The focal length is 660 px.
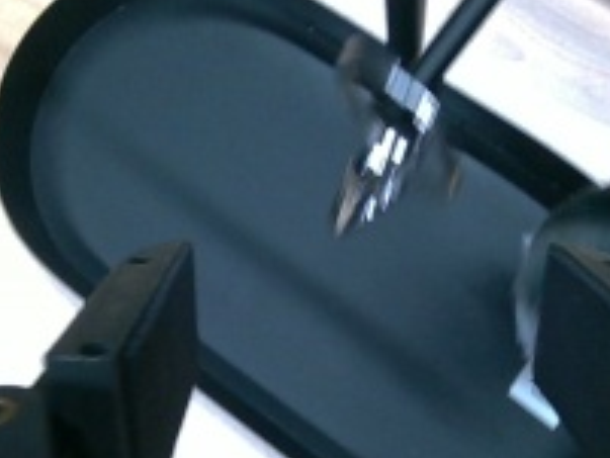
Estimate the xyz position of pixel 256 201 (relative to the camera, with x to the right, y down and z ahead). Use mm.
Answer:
(-21, -12, 290)

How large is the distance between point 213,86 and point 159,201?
0.188 ft

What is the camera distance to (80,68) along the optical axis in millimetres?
311

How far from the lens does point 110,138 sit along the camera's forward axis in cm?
30.5

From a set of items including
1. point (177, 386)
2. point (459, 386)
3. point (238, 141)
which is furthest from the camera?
point (238, 141)

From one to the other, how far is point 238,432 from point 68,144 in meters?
0.152

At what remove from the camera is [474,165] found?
0.278m

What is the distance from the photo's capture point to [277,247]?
11.26 inches

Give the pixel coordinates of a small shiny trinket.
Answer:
[386, 150]

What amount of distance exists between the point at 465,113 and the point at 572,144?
50 mm

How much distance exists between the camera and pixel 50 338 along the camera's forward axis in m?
0.296

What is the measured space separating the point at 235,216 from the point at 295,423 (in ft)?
0.303

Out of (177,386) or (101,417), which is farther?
(177,386)

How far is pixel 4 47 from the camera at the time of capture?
322 millimetres

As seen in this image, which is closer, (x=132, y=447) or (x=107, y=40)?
(x=132, y=447)

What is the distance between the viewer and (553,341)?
0.097 metres

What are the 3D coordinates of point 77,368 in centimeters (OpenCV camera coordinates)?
(-2.4, 1.5, 6.8)

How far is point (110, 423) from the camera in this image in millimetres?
70
